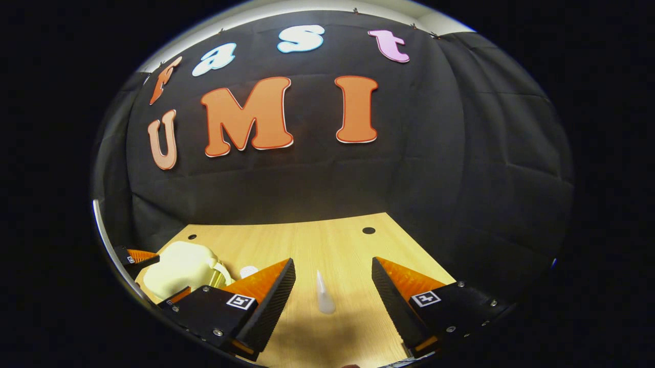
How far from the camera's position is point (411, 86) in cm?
50.7

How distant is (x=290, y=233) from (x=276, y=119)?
0.49 metres

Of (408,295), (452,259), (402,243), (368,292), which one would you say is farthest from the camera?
(452,259)

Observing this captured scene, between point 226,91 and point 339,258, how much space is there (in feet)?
2.52

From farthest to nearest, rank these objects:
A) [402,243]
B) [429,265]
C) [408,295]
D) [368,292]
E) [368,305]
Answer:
1. [402,243]
2. [429,265]
3. [368,292]
4. [368,305]
5. [408,295]

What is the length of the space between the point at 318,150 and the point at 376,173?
27.0cm

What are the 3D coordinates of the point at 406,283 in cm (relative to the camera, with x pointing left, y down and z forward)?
(-5.5, 7.5, 8.7)

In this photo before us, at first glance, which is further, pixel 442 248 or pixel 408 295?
pixel 442 248

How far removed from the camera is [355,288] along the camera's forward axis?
34.9cm

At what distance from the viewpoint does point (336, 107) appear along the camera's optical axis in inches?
20.30

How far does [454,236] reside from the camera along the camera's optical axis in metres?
0.59

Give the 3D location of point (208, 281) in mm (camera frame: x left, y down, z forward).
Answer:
(261, 229, 227)

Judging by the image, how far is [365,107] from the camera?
52.9cm

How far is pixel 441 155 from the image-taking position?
57.9 centimetres

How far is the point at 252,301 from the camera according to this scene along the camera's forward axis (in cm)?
6.3

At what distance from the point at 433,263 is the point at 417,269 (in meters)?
0.06

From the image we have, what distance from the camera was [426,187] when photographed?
0.67 m

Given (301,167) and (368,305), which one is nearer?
(368,305)

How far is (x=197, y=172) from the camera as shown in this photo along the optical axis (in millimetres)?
519

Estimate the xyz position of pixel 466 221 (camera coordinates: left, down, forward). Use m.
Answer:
(-0.632, 0.170, 0.536)

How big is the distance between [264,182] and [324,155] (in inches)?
10.16

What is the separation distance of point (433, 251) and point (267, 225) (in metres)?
0.87

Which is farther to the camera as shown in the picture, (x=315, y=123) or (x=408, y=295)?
(x=315, y=123)
